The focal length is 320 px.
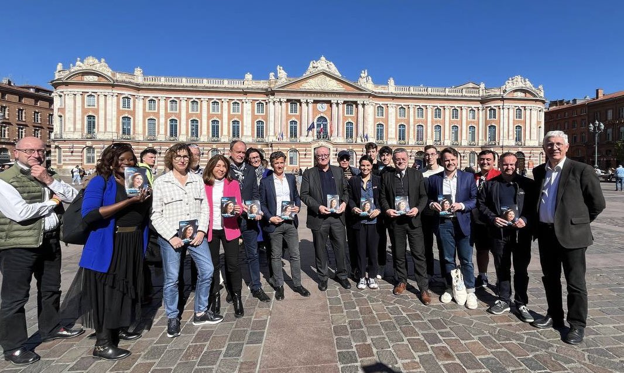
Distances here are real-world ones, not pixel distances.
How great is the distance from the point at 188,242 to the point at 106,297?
86cm

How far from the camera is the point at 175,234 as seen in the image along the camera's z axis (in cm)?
337

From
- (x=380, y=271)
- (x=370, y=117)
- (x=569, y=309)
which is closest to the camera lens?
(x=569, y=309)

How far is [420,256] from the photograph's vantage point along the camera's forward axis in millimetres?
4461

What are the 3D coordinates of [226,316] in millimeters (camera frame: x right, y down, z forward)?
(-1034, 1578, 3934)

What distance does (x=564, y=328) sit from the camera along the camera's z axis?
3.48 meters

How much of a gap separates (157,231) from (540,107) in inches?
2055

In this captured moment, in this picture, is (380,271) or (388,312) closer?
(388,312)

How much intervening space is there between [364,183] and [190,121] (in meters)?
39.5

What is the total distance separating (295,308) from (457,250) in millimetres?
2284

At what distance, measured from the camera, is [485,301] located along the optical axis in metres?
4.23

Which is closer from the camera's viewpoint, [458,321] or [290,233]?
[458,321]

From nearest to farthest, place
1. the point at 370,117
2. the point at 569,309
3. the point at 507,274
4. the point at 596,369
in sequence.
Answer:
the point at 596,369 → the point at 569,309 → the point at 507,274 → the point at 370,117

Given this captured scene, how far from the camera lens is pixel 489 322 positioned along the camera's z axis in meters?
3.65

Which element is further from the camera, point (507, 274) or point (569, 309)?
point (507, 274)

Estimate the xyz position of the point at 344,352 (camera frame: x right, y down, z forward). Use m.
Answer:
(0.31, 1.57, 3.07)

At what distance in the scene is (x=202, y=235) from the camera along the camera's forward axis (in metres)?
3.53

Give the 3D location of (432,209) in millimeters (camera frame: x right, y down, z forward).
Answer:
(1638, 309, 4391)

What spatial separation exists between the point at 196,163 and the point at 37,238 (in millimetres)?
2276

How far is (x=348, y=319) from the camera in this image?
148 inches

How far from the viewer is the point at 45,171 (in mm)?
3330

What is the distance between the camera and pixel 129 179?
2912 mm

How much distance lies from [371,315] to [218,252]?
78.1 inches
